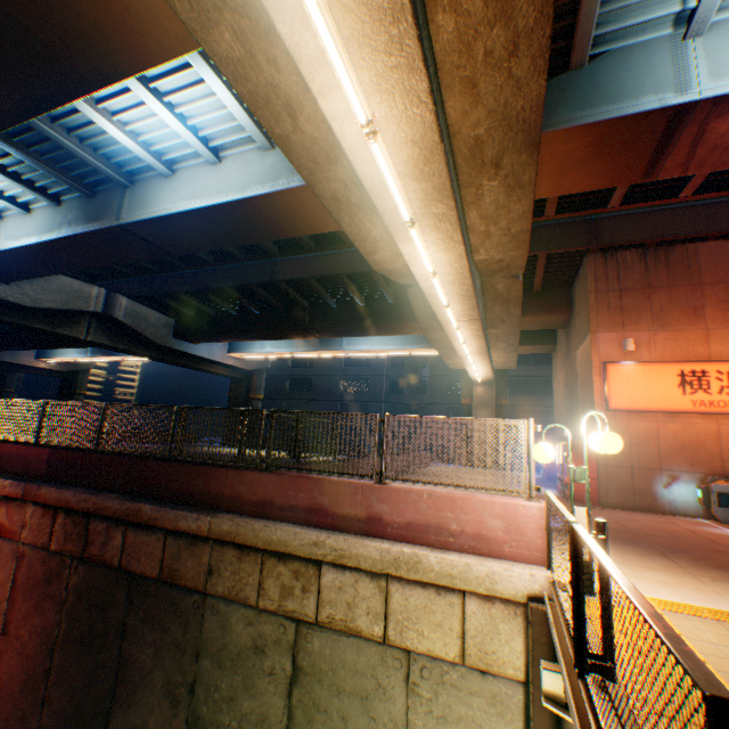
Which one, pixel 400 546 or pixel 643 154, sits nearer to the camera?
pixel 400 546

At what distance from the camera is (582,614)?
9.36 ft

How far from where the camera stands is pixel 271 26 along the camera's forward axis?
4652 millimetres

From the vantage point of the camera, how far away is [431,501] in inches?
239

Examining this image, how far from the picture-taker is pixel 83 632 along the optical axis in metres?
7.94

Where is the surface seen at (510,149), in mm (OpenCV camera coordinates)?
(2552, -3744, 6355)

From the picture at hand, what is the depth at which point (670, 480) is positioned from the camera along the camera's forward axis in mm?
11266

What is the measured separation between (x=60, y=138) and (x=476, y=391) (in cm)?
2486

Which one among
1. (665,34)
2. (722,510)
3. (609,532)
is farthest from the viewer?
(722,510)

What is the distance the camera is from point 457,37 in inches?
182

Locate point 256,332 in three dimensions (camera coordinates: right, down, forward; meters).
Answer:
(-6.72, -2.03, 22.77)

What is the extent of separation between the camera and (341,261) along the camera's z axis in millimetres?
17312

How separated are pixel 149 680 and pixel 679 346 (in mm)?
16638

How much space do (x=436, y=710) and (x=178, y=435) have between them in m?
7.04

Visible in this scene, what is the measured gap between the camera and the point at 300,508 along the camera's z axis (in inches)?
271

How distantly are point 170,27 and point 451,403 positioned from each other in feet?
118

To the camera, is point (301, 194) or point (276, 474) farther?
point (301, 194)

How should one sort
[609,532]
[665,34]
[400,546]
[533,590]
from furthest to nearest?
1. [609,532]
2. [665,34]
3. [400,546]
4. [533,590]

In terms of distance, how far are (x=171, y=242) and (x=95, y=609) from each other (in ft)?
33.8

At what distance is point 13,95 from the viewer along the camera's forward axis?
6887mm

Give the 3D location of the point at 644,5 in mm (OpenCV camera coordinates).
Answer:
(4771, -6131, 6219)

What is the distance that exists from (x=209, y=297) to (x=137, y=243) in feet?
30.1
